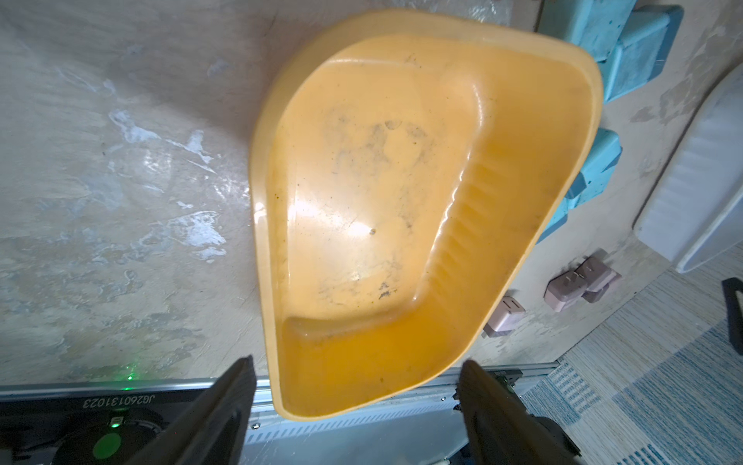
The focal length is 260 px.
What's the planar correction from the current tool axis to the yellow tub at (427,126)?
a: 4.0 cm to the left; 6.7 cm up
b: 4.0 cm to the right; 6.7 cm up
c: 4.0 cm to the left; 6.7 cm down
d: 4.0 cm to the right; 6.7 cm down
b
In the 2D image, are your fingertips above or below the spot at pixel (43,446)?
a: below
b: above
b
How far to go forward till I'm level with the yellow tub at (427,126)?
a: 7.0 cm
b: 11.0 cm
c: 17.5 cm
b
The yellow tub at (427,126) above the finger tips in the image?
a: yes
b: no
a
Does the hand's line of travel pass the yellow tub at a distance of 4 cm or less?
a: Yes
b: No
b
